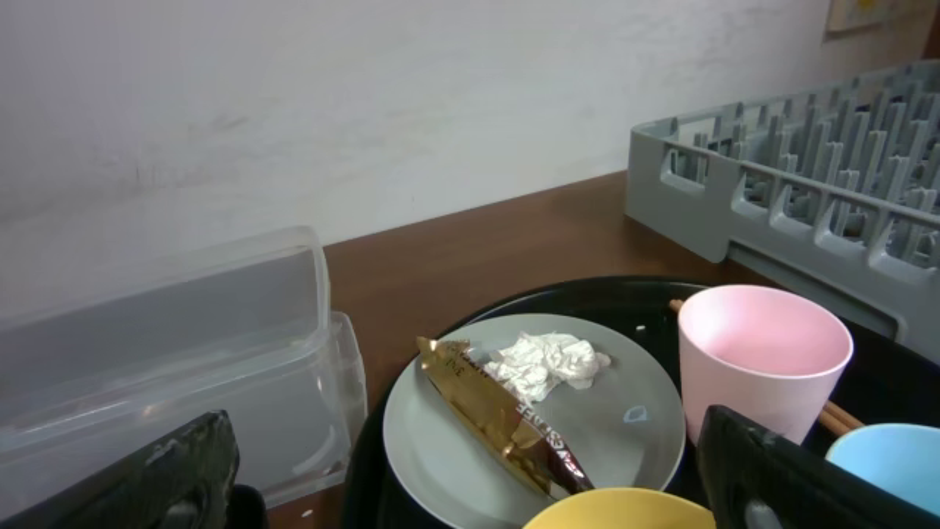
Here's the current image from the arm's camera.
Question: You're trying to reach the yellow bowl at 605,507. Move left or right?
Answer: right

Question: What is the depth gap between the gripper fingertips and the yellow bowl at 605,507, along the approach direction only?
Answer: 76 mm

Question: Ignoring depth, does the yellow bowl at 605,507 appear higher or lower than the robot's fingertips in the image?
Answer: lower

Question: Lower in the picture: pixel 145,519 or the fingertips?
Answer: pixel 145,519

